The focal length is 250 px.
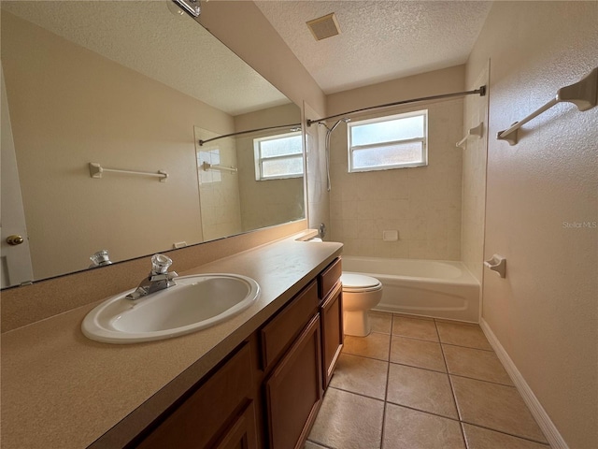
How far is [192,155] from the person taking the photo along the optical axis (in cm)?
118

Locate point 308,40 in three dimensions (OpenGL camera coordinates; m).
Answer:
(0.08, 1.49, -2.00)

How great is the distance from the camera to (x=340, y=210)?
3.09 metres

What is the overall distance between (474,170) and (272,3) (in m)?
2.05

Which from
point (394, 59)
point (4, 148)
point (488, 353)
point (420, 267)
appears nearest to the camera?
point (4, 148)

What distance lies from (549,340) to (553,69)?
1.15 meters

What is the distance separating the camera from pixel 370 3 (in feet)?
5.41

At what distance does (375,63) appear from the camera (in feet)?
7.72

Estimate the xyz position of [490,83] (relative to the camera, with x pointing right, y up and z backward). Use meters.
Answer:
(1.39, 1.02, -1.79)

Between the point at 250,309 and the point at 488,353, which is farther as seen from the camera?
the point at 488,353

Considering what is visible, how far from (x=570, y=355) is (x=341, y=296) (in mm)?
966

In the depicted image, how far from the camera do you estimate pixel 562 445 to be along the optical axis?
3.29ft

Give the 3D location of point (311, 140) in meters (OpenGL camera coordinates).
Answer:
(0.13, 0.86, -2.54)

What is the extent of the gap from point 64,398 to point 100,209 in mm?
594

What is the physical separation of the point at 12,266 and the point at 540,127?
6.52 ft

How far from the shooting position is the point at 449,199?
266cm

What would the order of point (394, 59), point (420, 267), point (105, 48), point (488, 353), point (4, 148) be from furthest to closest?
point (420, 267)
point (394, 59)
point (488, 353)
point (105, 48)
point (4, 148)

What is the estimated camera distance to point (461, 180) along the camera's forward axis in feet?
8.50

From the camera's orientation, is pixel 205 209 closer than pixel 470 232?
Yes

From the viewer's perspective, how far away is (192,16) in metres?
1.14

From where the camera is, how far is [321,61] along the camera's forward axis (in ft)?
7.52

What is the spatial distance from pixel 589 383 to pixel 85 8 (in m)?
2.08
